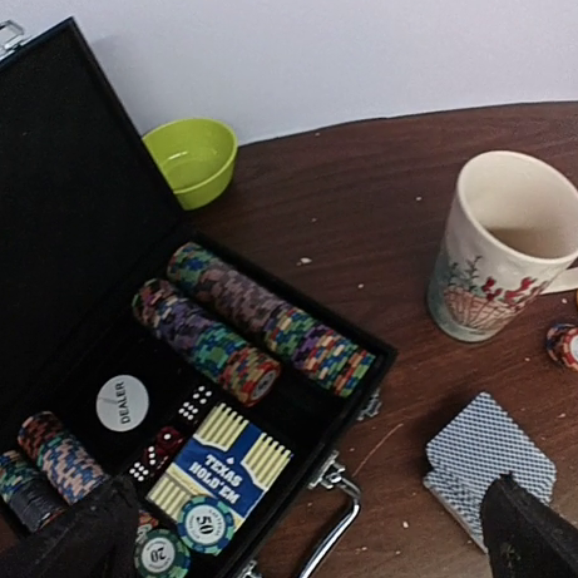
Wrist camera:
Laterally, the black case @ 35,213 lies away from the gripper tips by 19.7 centimetres to the left.
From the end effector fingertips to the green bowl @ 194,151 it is 41.0 centimetres.
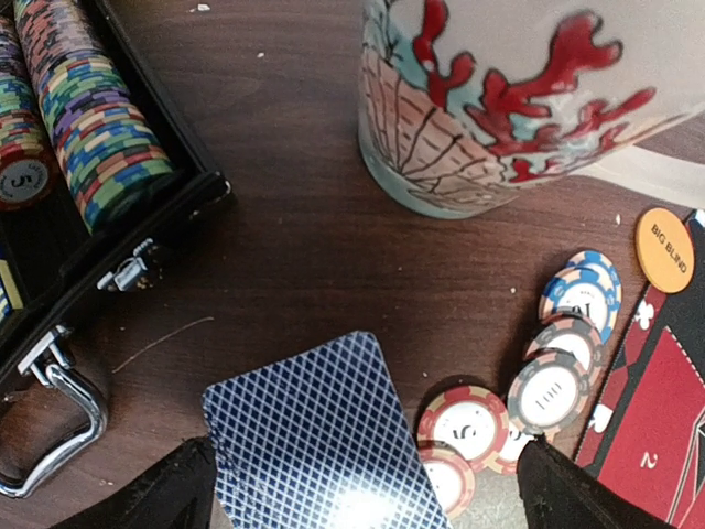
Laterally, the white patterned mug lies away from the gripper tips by 2.2 centimetres to the right.
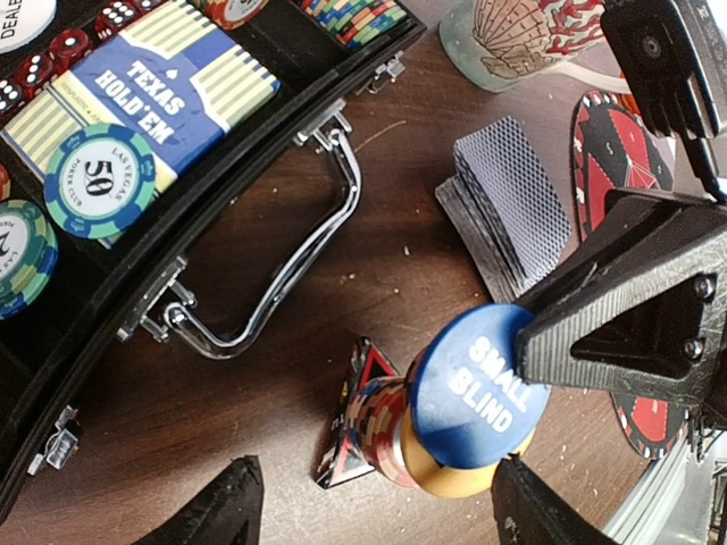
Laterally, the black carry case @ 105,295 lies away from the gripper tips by 7.5 centimetres to the left.
